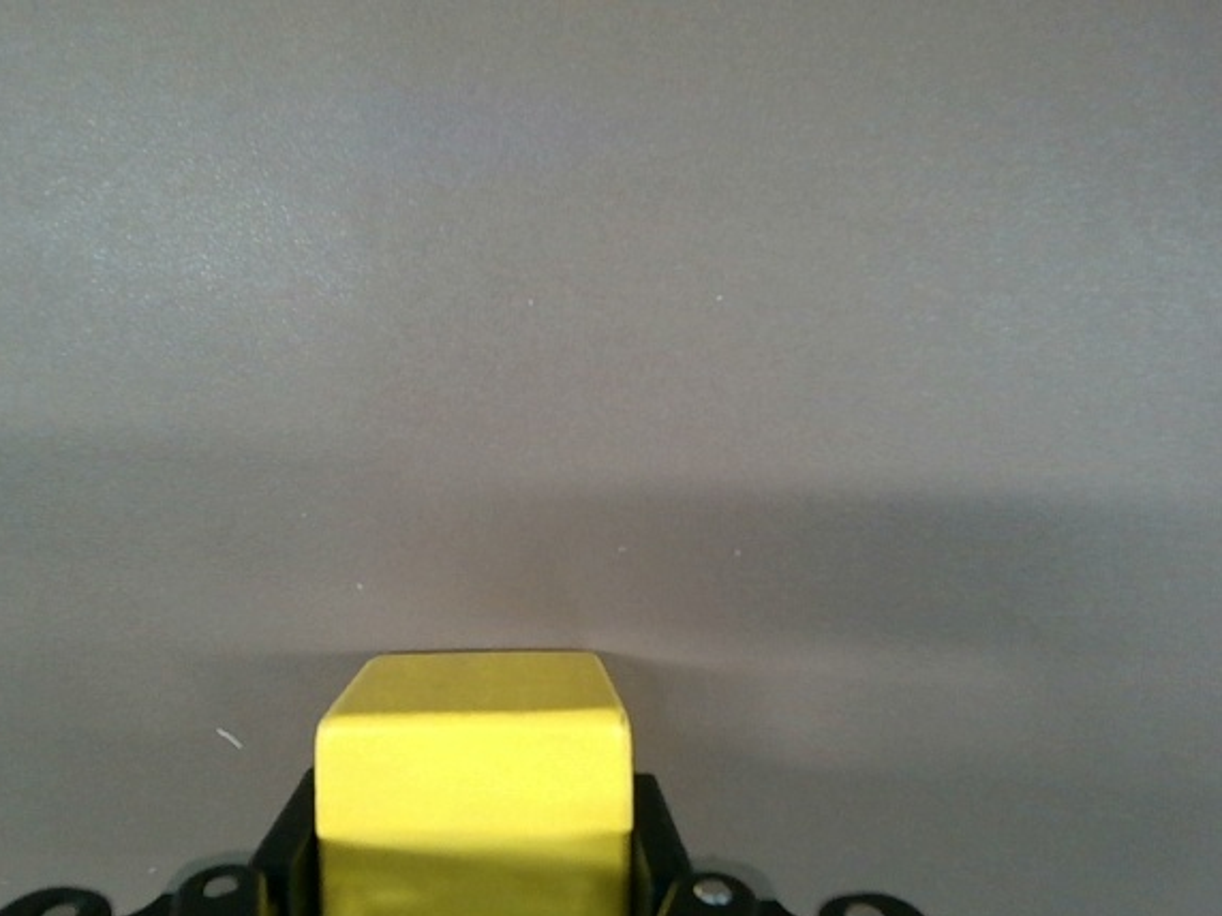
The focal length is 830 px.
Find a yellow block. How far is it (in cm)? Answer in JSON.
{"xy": [474, 771], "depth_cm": 12.9}
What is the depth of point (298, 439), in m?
0.17
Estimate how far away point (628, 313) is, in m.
0.17
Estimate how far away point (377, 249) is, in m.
0.17
